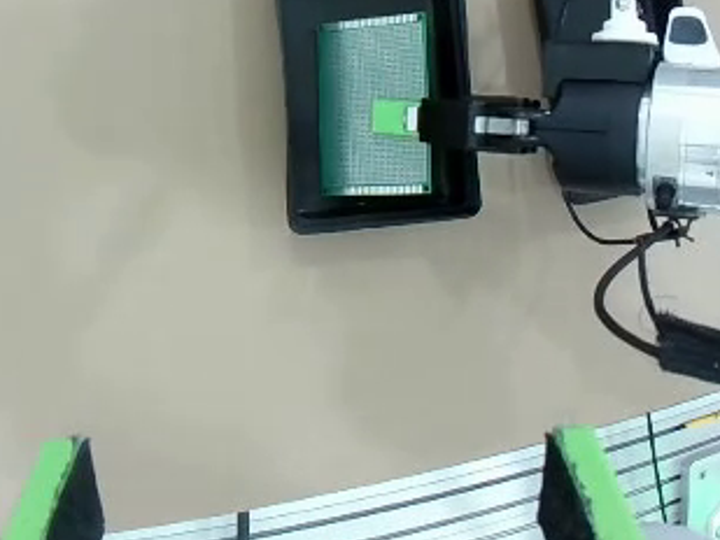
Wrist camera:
Prompt: please estimate depth for the spot at (369, 19)
[centimetres] Return JSON.
Response: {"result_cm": 57.6}

Prompt: Estimate the camera's range to the spot at (138, 299). [centimetres] Return JSON.
Response: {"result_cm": 54.2}

Prompt: Find how much deeper the spot at (432, 26) is than the spot at (415, 119) in this image. [centimetres] Return JSON.
Response: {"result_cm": 7.7}

Prompt: Report the depth value at the spot at (213, 459). [centimetres] Return JSON.
Response: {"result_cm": 57.0}

Prompt: Camera distance of the spot at (336, 243) in centimetres? Return JSON.
Response: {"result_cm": 58.4}

